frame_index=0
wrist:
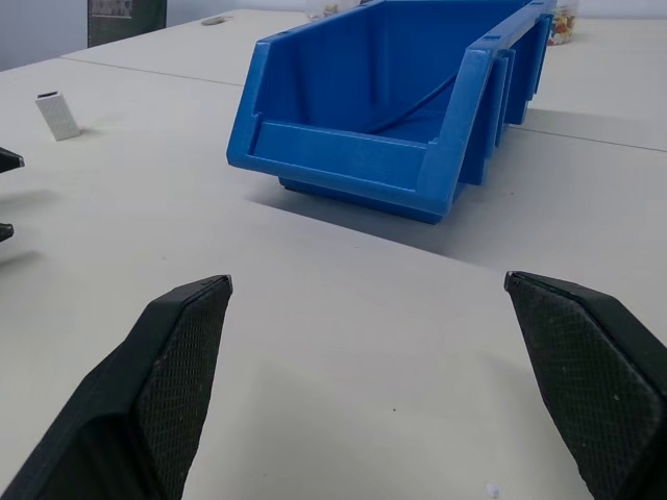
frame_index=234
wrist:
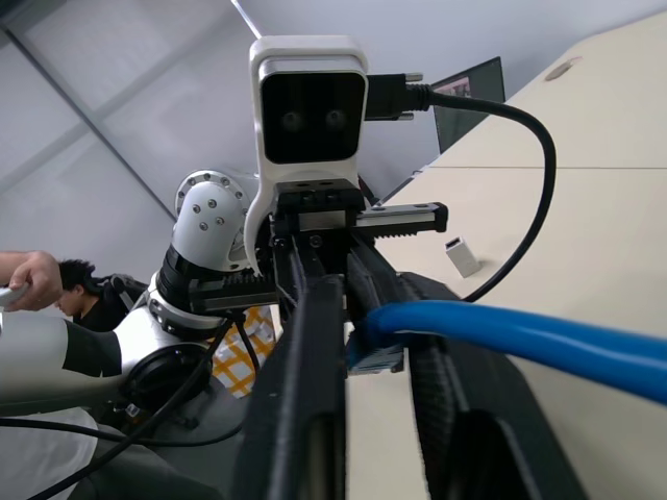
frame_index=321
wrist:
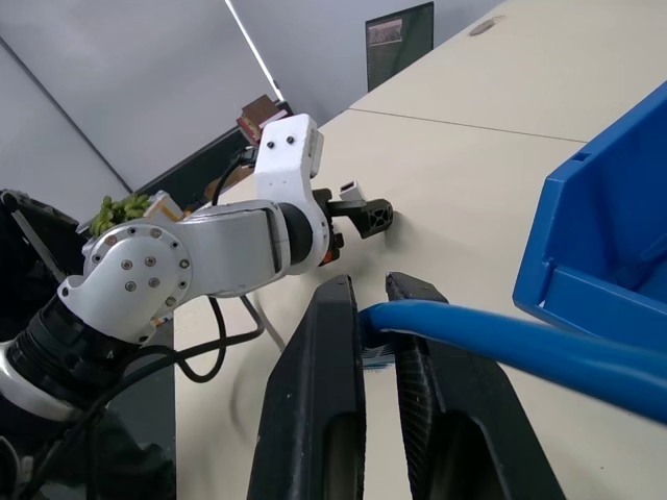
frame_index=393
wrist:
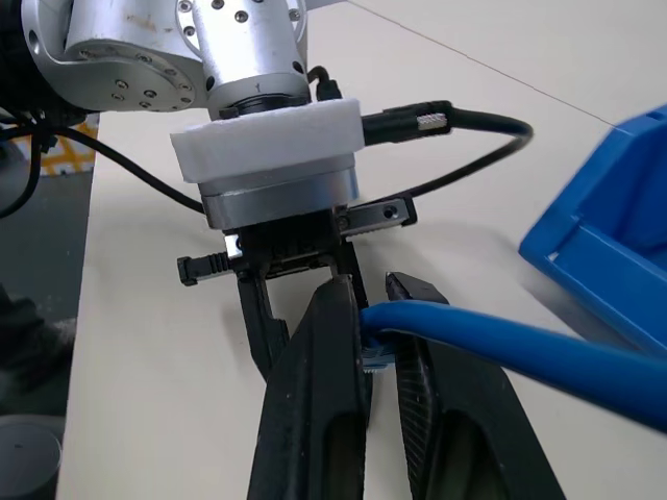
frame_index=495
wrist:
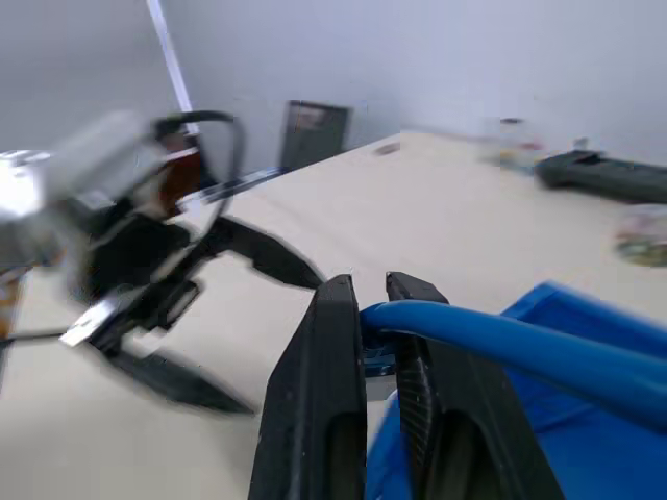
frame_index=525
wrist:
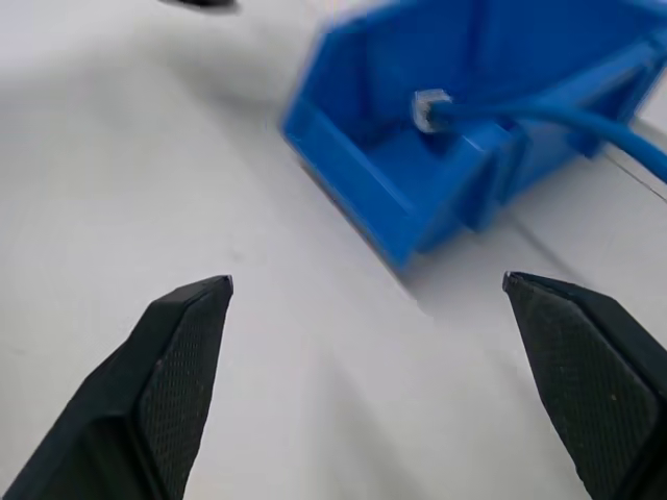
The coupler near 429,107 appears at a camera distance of 24.6 centimetres.
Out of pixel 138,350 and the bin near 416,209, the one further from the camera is the bin near 416,209.
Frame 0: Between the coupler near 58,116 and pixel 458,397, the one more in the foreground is pixel 458,397.
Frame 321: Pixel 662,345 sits 12.6 centimetres from the camera.
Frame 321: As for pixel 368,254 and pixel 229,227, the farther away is pixel 368,254.
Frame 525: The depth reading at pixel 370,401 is 18.0 centimetres.
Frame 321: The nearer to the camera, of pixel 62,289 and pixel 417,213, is pixel 62,289.
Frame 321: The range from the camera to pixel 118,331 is 22.8 centimetres.
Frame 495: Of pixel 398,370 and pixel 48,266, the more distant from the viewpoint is pixel 48,266.
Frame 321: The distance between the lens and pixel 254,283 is 25.8 centimetres.
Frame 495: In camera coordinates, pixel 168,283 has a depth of 21.5 centimetres.
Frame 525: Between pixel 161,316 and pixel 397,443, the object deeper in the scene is pixel 397,443.
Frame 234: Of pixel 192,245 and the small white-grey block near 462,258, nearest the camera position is pixel 192,245.
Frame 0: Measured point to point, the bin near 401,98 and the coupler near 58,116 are 27.6 centimetres apart.
